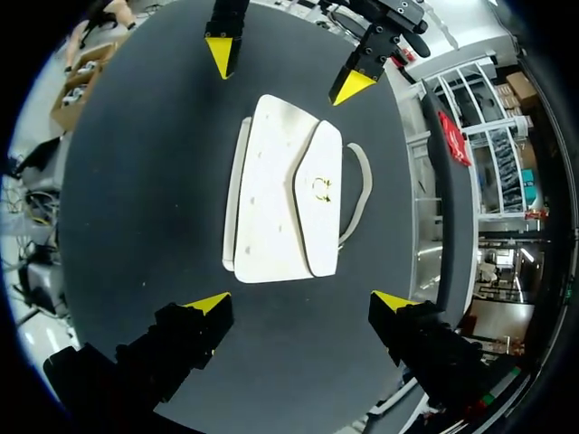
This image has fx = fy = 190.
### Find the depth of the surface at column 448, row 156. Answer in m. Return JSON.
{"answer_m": 0.703}

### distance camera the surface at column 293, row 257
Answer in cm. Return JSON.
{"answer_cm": 19.3}

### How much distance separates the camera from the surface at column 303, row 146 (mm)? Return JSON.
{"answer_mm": 205}

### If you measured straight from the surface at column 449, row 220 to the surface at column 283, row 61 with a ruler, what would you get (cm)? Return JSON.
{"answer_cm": 91.0}

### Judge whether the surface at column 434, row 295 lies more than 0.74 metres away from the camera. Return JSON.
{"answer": true}

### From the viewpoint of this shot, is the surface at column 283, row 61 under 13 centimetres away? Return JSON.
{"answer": false}

